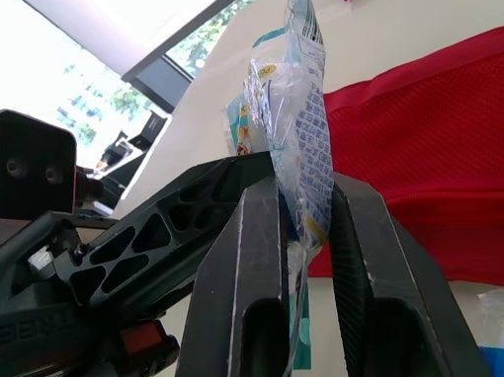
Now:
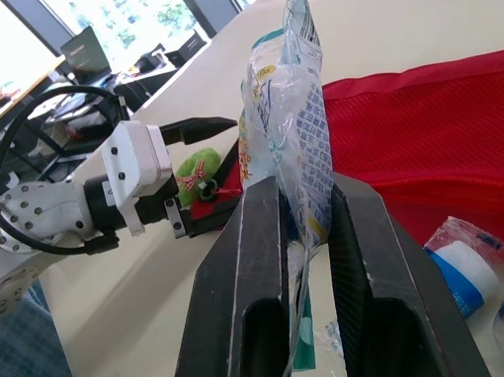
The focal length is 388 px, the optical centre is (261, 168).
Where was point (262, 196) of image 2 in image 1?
on the gripper
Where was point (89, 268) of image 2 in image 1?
out of view
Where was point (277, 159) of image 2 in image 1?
moved
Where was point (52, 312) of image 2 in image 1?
out of view
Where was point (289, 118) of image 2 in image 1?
moved
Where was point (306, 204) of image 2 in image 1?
moved
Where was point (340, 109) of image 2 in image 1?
hidden
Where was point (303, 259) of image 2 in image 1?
on the gripper
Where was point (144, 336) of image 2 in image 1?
out of view
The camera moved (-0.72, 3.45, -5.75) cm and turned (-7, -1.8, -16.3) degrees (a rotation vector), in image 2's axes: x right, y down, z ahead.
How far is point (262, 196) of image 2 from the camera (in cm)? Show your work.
Same point in image 1: it moves with the camera, so can't triangulate
Depth by eye ~ 8.1 cm
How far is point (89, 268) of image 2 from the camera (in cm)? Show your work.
Same point in image 1: out of view, so can't triangulate
Depth by eye ~ 42.5 cm
